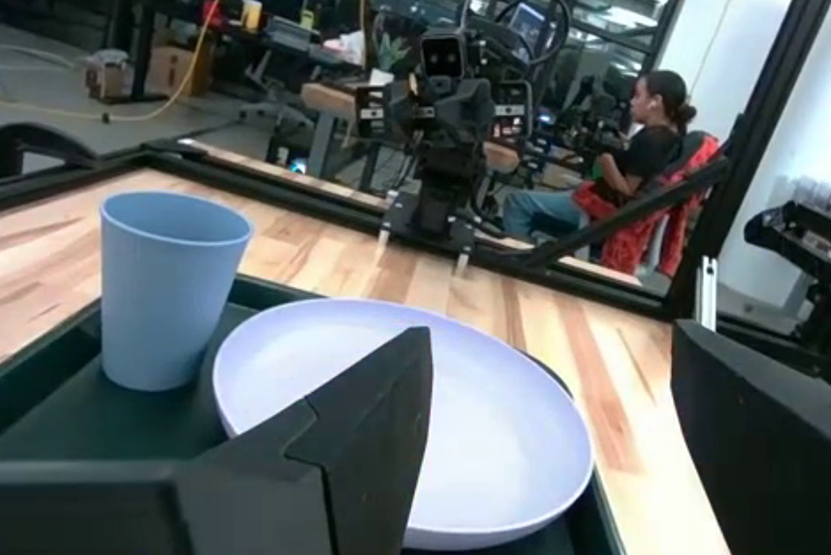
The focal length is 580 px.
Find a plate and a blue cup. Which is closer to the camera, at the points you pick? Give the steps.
Plate: at (507, 463), depth ≈ 39.2 cm
Blue cup: at (167, 325), depth ≈ 32.6 cm
Compare the depths: 32.6 < 39.2
Closer to the camera: blue cup
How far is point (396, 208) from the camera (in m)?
0.789
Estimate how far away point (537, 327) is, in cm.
64.5
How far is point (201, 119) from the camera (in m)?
3.991
